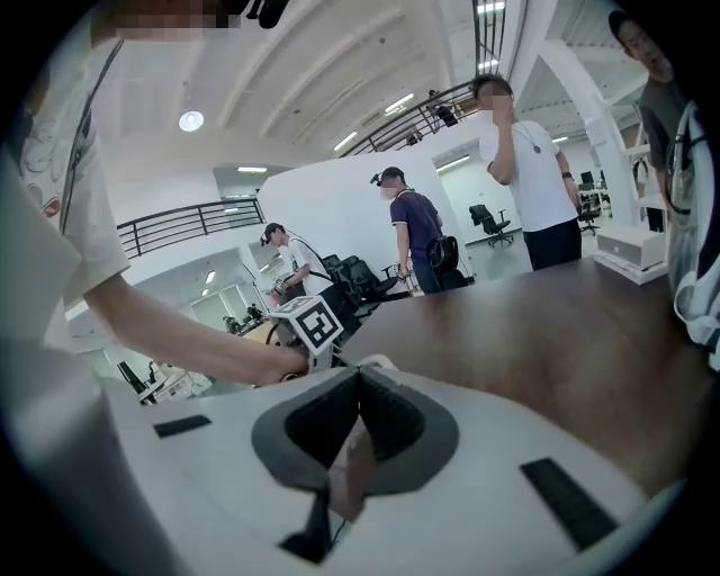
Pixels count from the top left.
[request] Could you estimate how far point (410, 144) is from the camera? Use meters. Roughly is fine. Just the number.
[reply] 3.63
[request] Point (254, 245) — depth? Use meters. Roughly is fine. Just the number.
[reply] 4.21
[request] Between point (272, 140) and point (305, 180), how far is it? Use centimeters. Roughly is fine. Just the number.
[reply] 411
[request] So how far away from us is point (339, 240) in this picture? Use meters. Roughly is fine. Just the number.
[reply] 3.26
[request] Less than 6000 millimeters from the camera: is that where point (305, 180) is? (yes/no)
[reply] Yes
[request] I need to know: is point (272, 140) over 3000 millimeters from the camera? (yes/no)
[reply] Yes
